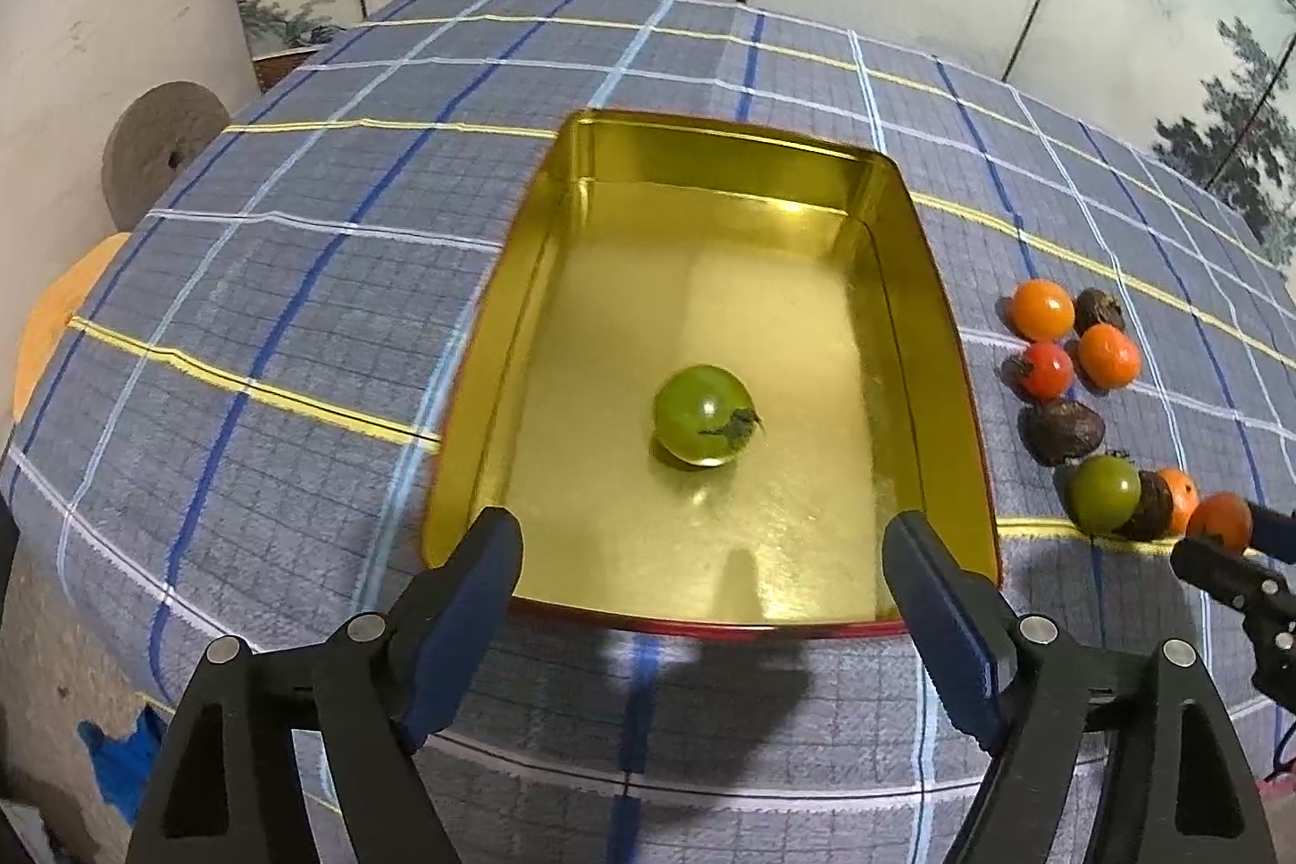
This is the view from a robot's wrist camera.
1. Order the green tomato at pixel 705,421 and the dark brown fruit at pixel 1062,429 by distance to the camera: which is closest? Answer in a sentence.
Out of the green tomato at pixel 705,421 and the dark brown fruit at pixel 1062,429, closest to the camera is the green tomato.
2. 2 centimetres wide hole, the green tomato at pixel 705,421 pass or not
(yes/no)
no
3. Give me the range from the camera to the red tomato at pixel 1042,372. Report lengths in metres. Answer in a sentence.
Looking through the camera, the red tomato at pixel 1042,372 is about 0.232 metres away.
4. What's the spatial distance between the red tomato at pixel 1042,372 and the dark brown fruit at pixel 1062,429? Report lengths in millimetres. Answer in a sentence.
The dark brown fruit at pixel 1062,429 lies at a distance from the red tomato at pixel 1042,372 of about 33 millimetres.
